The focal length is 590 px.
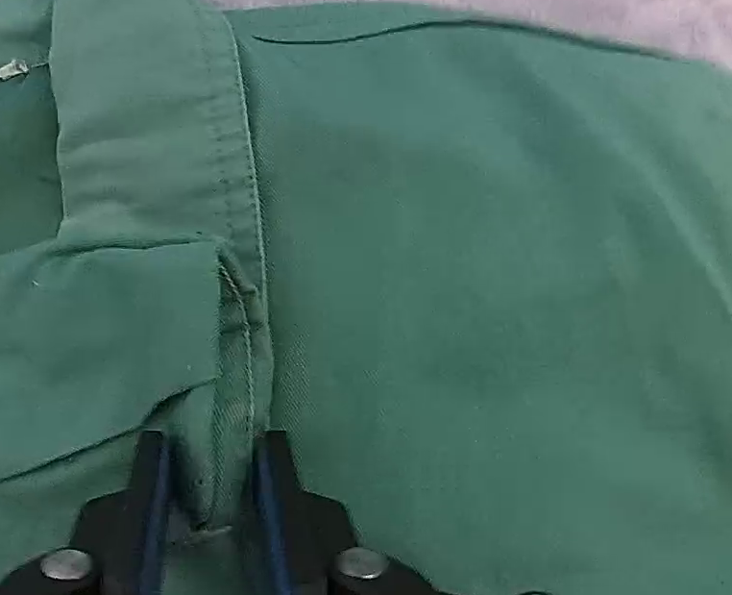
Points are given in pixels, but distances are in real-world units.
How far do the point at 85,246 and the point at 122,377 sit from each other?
0.031 m

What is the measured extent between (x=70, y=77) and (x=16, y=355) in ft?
0.222

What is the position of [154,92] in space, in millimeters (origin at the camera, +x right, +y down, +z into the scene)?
(-45, -46, 120)

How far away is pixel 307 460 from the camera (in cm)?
10.2

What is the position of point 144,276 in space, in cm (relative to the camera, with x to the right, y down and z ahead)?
(-4.4, -0.4, 11.4)

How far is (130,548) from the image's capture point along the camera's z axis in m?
0.073

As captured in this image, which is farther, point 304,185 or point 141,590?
point 304,185

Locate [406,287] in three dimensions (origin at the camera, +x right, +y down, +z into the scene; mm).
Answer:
(8, -2, 111)

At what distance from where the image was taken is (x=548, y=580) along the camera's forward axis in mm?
92

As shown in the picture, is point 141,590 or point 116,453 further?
point 116,453

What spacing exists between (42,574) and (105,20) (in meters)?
0.123

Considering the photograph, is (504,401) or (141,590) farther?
(504,401)

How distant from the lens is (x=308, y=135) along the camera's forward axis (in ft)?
0.398

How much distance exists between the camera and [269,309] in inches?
4.36

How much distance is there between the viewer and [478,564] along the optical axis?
94 mm

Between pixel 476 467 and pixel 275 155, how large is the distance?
0.239 ft

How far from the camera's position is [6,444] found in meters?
0.110

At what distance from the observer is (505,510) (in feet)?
0.318

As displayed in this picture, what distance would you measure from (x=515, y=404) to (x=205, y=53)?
0.099 meters

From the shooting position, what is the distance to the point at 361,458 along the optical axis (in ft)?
0.334

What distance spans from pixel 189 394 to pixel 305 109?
6.5 cm
